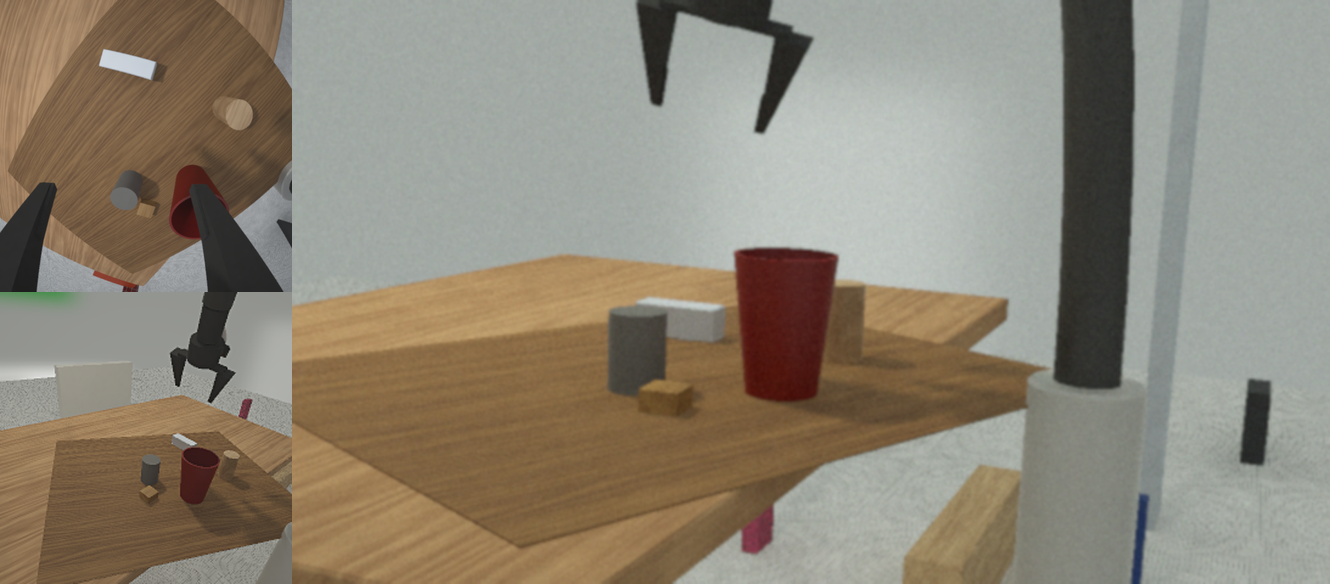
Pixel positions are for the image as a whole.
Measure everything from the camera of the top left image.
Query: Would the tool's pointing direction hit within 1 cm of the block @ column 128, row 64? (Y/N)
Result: N.
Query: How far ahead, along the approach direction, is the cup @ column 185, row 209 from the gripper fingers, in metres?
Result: 0.079 m.
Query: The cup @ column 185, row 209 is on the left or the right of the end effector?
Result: I'm going with right.
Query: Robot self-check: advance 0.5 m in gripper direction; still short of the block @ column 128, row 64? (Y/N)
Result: N.
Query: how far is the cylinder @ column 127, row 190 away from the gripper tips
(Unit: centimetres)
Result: I estimate 17.5 cm.
